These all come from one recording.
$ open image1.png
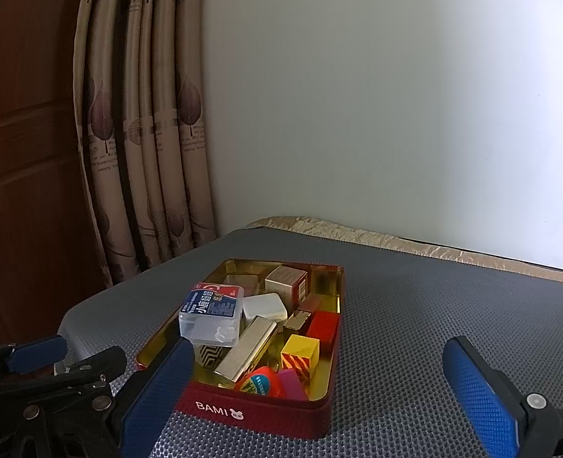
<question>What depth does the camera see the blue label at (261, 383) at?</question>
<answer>9.0 inches</answer>
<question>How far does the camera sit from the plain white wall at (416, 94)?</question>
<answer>19.8 inches</answer>
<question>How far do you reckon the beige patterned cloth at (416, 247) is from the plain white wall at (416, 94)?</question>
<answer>12.2 inches</answer>
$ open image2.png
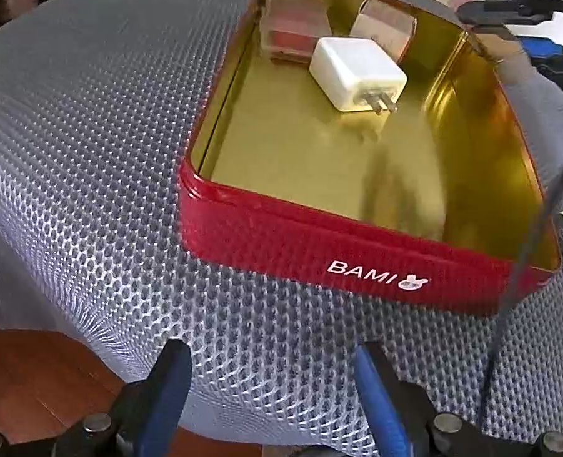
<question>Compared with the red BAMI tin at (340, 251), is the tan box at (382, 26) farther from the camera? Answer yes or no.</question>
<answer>yes</answer>
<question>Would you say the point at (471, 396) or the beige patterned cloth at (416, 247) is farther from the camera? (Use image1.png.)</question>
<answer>the beige patterned cloth at (416, 247)</answer>
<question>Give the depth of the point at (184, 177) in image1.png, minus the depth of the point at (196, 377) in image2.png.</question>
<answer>28.1 inches</answer>
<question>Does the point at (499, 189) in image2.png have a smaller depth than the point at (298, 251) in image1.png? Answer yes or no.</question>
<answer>yes</answer>
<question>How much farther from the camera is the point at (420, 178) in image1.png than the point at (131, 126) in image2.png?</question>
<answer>13.2 inches</answer>
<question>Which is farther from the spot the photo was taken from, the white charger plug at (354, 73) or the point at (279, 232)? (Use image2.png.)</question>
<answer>the white charger plug at (354, 73)</answer>
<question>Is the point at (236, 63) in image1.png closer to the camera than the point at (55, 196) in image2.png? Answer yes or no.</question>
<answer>no</answer>
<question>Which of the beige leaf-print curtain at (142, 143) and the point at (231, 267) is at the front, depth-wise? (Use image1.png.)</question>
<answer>the point at (231, 267)</answer>
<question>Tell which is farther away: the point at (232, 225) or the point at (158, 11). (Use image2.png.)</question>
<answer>the point at (158, 11)</answer>
